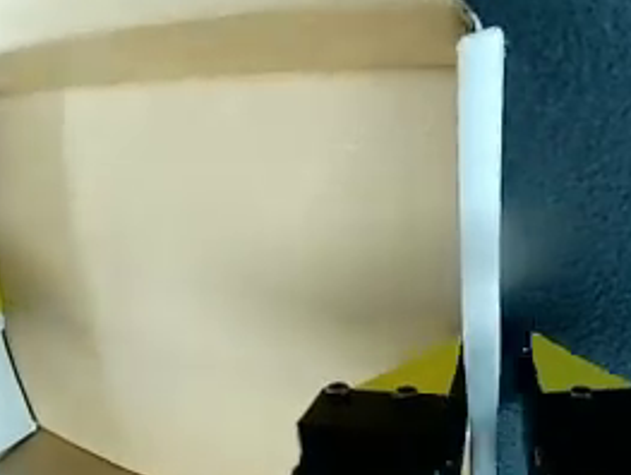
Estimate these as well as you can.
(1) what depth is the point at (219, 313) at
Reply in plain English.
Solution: Measured from the camera, the point at (219, 313) is 13.3cm away.
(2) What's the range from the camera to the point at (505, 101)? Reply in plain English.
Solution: From the lens, the point at (505, 101) is about 9.3cm away.
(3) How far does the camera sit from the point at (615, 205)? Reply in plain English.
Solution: The camera depth at the point at (615, 205) is 9.0cm.
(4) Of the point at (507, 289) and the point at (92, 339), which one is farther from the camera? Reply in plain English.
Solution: Comparing the point at (92, 339) with the point at (507, 289), the object at greater depth is the point at (92, 339).
